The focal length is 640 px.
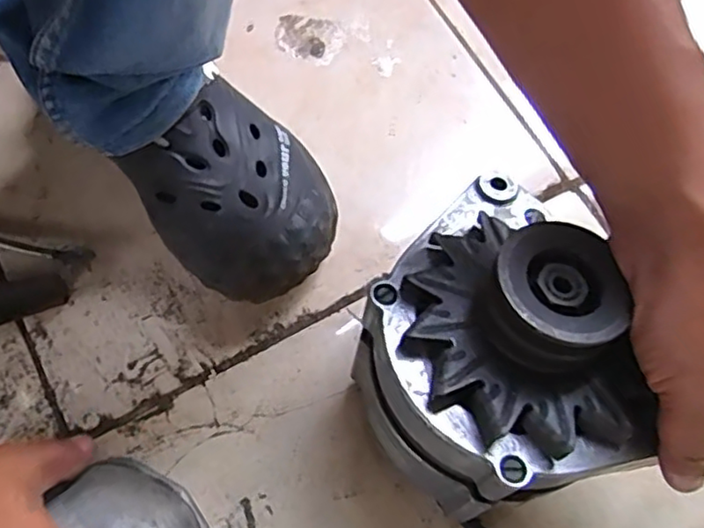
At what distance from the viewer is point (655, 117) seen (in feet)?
0.793

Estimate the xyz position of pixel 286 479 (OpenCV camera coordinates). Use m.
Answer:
(-0.042, 0.139, 0.405)

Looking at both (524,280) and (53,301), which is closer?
(524,280)

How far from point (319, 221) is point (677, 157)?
0.767 ft

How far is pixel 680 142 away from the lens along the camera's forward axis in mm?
242

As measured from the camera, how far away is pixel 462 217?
358 millimetres

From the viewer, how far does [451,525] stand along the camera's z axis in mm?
393

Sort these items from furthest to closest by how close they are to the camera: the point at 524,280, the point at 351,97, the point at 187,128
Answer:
1. the point at 351,97
2. the point at 187,128
3. the point at 524,280

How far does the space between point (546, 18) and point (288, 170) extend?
222mm

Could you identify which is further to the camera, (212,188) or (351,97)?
(351,97)

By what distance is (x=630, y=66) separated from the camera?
0.782ft

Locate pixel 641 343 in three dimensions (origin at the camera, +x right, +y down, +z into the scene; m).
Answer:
(0.122, 0.034, 0.275)

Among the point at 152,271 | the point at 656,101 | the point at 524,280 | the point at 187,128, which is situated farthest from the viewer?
the point at 152,271

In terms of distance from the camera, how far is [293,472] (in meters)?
0.407

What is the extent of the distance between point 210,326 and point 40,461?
15.7 cm

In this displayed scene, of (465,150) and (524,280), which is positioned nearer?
(524,280)

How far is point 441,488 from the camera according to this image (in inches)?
13.44

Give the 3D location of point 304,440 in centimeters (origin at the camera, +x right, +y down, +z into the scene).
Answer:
(-3.2, 11.6, 41.4)

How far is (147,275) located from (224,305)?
0.062m

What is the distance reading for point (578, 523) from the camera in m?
0.395

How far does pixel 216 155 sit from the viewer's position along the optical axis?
419 millimetres

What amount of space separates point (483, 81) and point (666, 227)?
301 millimetres

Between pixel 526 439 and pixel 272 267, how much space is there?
0.629 ft
